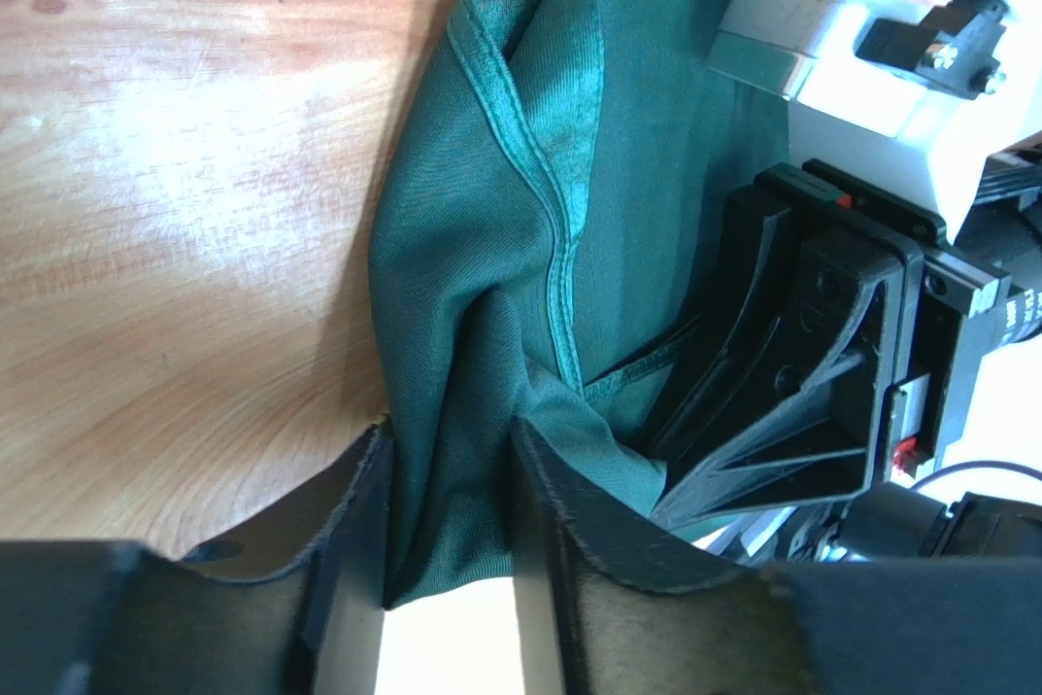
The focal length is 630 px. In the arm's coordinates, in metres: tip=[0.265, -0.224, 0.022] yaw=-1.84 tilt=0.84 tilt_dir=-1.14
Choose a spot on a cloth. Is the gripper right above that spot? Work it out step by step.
Cloth: at (583, 142)
Where the gripper would land: (452, 431)
Gap right in the picture ≈ 0.038 m
Gap up in the picture ≈ 0.064 m
Picture right, in the arm's axes = (cos(yaw), sin(yaw)) = (cos(-1.84), sin(-1.84)) = (-0.266, -0.964)
Picture up, in the arm's axes = (-sin(yaw), cos(yaw)) = (0.964, -0.266)
Move = gap right × picture right + gap up × picture up = 0.038 × (-0.266, -0.964) + 0.064 × (0.964, -0.266) = (0.052, -0.054) m
New position = tip + move = (0.265, -0.224) + (0.052, -0.054) = (0.317, -0.278) m
Length of the move = √(0.052² + (-0.054)²) = 0.075 m
Lined up (within 0.02 m)? 0.075 ≥ 0.02, so no
